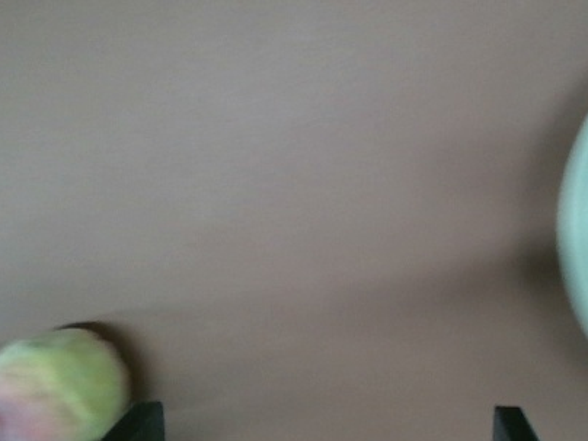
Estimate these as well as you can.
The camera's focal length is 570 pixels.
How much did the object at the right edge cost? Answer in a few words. Can't tell from the photo.
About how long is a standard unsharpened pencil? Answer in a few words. About 19 centimetres.
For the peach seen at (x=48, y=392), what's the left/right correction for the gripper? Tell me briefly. Roughly 16.6 cm to the left for the peach seen at (x=48, y=392).
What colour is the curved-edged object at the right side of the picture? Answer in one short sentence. It is a pale mint green.
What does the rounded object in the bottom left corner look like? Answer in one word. Fruit
